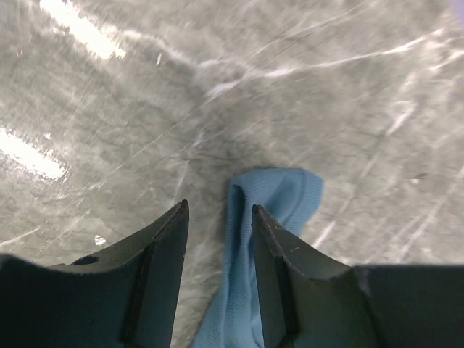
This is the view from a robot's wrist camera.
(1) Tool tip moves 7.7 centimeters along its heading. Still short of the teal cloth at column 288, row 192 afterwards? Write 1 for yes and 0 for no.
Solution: 0
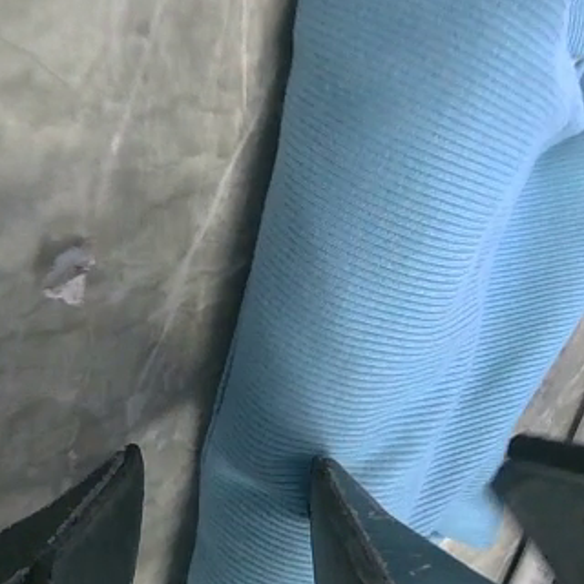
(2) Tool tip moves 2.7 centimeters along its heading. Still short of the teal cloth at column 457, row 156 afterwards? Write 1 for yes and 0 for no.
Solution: 1
